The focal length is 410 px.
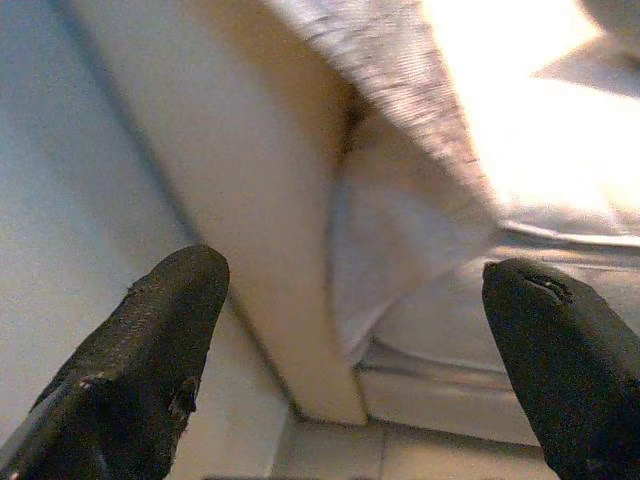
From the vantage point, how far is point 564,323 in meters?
0.070

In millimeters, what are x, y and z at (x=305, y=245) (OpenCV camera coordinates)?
(-16, 3, 404)

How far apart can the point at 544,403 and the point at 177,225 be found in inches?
14.45

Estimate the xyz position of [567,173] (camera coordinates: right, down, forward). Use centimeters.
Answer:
(23.0, -6.5, 37.8)

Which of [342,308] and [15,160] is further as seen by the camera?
[342,308]

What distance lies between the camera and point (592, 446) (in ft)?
0.213

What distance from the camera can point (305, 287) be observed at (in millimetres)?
452

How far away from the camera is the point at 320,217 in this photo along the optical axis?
381 millimetres

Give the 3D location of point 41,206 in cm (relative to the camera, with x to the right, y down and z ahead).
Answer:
(-19.1, -2.5, 27.6)

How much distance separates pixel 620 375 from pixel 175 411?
0.236 feet

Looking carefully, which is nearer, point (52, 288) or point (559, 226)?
point (52, 288)

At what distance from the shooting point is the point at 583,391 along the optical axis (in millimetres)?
66

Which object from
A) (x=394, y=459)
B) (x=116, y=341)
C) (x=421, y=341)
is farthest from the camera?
(x=394, y=459)

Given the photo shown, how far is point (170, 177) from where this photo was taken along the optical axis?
37.0 centimetres

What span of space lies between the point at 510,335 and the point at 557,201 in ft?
1.115

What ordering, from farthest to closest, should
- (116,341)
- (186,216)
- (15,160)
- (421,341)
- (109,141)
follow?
(421,341), (186,216), (109,141), (15,160), (116,341)

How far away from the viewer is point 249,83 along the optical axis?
0.873 ft

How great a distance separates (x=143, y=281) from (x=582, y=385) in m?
0.080

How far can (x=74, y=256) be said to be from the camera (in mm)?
299

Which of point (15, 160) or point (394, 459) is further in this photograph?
point (394, 459)

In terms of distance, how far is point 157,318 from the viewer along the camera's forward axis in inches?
2.69

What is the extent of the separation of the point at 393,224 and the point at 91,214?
0.823ft
